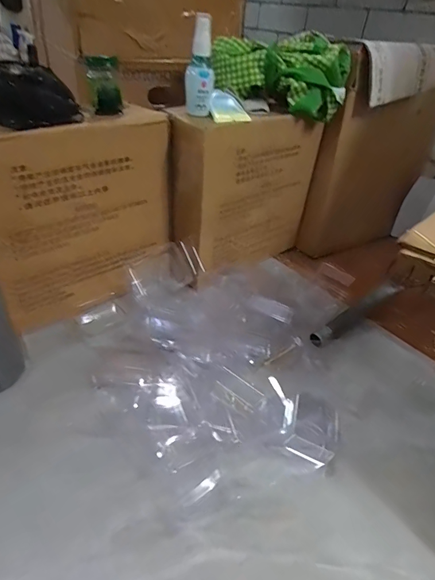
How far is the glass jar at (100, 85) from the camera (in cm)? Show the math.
Endpoints: (100, 55), (107, 115)
True size ≈ 8.0 cm
Size in pixels = √((107 − 100)² + (115 − 55)²) = 60 px
Focal length ≈ 380 px
Distance from the camera = focal length × true size ÷ size in pixels = 380 × 8.0 ÷ 60 = 50.7 cm
